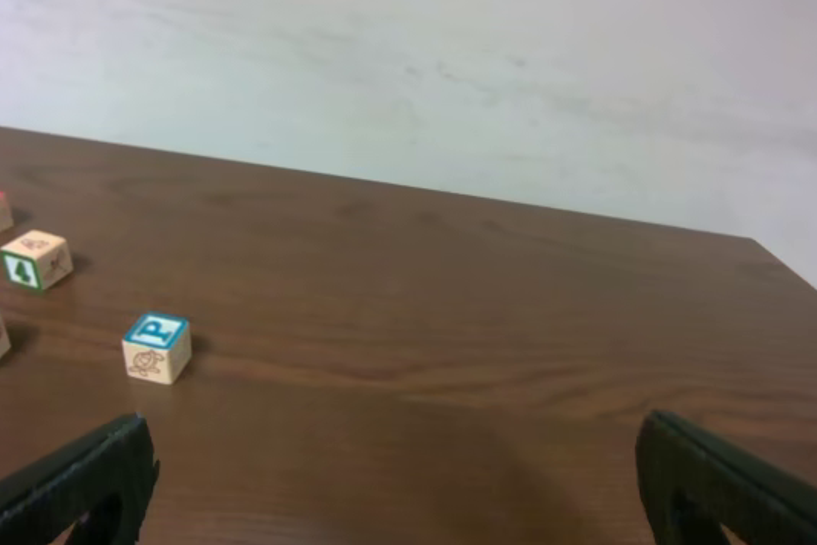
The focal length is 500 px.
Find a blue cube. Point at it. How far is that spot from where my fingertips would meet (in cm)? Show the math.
Where the fingertips would meet: pixel (386, 451), depth ≈ 9.5 cm
Blue cube: pixel (156, 346), depth ≈ 29.7 cm
Forward = object depth - fingertip depth = 29.7 - 9.5 = 20.2 cm
Right of the fingertips ≈ -13.8 cm
Down from the fingertips ≈ 1.2 cm
Distance = sqrt(forward^2 + right^2 + down^2) = sqrt(20.2^2 + (-13.8)^2 + 1.2^2) = 24.5 cm
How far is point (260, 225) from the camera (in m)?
0.49
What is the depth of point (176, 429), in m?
0.29
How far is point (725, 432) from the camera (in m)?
0.36
